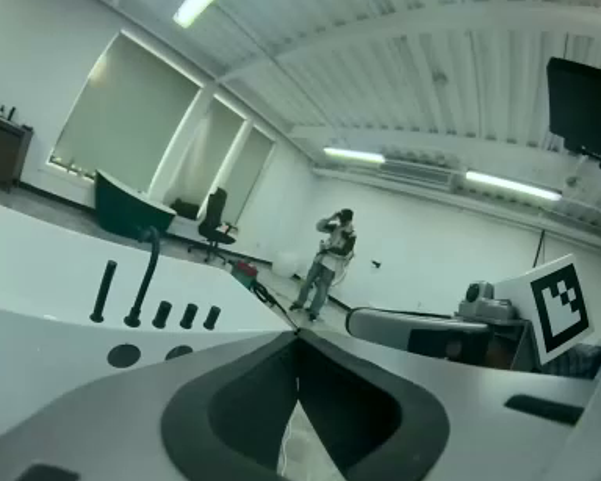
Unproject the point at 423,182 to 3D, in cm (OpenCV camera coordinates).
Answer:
(202.1, -90.8, 357.9)

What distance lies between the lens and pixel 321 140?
4394 mm

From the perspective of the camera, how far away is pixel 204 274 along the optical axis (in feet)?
4.976

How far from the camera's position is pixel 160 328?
728mm

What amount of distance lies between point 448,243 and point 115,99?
5819 mm

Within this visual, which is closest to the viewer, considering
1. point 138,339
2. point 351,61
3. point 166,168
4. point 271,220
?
point 138,339

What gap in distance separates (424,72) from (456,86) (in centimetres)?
33.9

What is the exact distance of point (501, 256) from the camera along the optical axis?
322.3cm

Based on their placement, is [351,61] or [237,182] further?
[237,182]

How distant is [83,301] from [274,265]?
4676 mm

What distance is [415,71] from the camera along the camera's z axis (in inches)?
73.07

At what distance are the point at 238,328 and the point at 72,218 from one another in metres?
2.981

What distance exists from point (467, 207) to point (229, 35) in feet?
14.247

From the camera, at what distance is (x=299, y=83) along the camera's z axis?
9.600 feet

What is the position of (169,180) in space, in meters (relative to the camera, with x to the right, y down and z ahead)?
(-2.192, -0.962, 3.553)

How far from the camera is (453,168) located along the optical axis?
3268 mm

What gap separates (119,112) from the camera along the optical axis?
2.655 m

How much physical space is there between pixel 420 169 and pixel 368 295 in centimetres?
243.7

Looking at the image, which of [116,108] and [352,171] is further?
[352,171]

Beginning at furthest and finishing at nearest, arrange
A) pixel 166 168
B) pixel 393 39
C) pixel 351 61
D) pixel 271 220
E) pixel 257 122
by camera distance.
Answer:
pixel 271 220 > pixel 257 122 > pixel 166 168 > pixel 351 61 > pixel 393 39

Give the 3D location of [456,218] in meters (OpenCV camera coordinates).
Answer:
(2.717, -0.324, 3.742)

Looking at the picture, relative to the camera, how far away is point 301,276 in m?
5.510

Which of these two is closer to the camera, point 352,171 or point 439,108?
point 439,108
